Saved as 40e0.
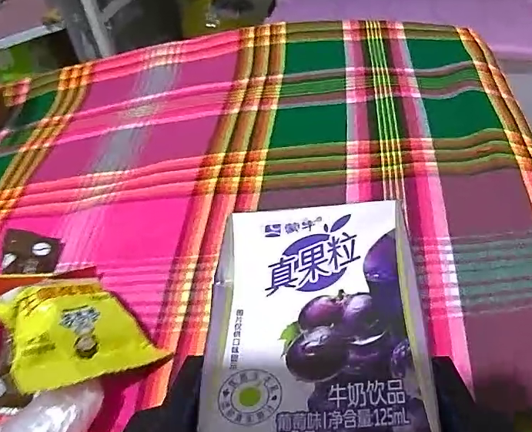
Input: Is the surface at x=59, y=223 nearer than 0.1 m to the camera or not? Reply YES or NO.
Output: NO
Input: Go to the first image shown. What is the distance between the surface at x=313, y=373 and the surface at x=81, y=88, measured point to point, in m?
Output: The distance is about 0.293 m.
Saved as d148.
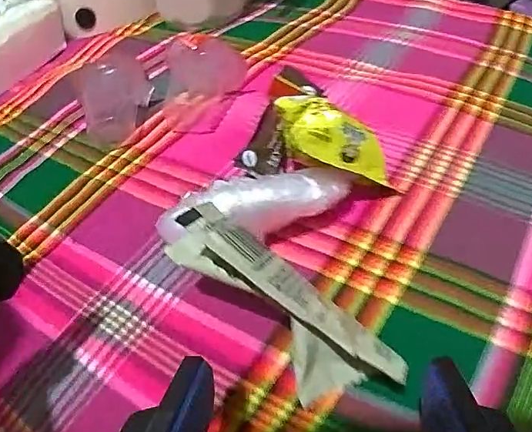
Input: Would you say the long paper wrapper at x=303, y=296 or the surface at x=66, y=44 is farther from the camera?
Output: My answer is the surface at x=66, y=44.
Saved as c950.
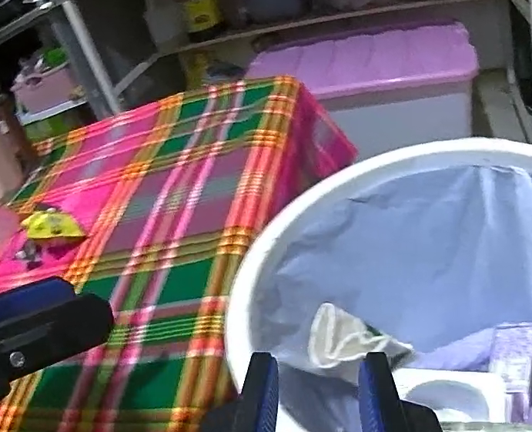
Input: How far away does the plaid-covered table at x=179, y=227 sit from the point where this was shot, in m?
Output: Roughly 0.341 m.
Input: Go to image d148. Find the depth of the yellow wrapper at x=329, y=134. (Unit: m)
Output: Close to 0.184 m.
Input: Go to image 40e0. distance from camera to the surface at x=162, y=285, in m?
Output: 0.175 m or so.
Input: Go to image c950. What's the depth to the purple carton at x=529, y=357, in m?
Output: Depth: 0.243 m.
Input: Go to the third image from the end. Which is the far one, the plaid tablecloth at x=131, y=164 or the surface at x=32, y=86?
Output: The surface at x=32, y=86, I'd say.
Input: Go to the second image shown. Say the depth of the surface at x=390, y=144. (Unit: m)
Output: The depth is 0.222 m.
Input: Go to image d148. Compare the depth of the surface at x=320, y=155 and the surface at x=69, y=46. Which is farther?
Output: It's the surface at x=69, y=46.
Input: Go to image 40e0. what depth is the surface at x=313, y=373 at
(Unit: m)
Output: It's about 0.096 m away.
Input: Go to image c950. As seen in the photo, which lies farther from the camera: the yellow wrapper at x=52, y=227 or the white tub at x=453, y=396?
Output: Looks like the yellow wrapper.
